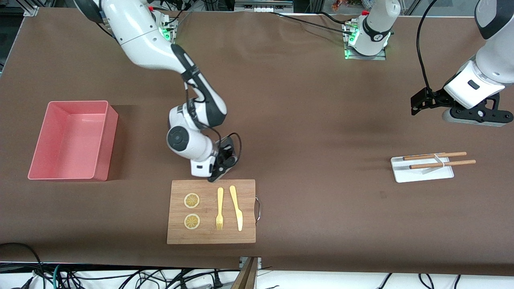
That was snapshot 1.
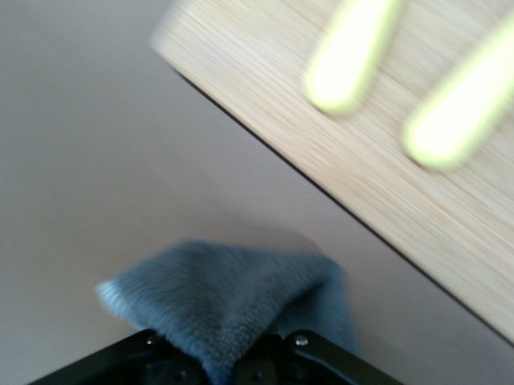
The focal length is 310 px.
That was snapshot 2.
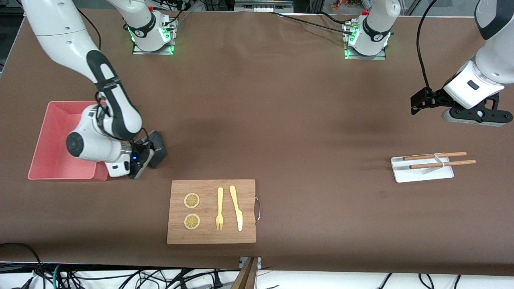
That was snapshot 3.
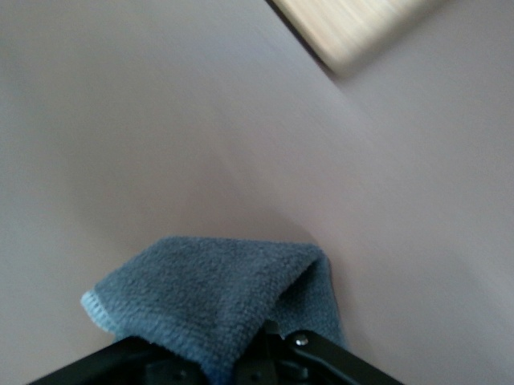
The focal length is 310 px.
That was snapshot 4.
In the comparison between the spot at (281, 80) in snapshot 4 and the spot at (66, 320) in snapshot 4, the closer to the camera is the spot at (281, 80) in snapshot 4.
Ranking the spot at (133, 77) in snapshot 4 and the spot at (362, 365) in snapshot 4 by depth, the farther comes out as the spot at (133, 77) in snapshot 4.
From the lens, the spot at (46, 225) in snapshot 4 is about 0.212 m away.
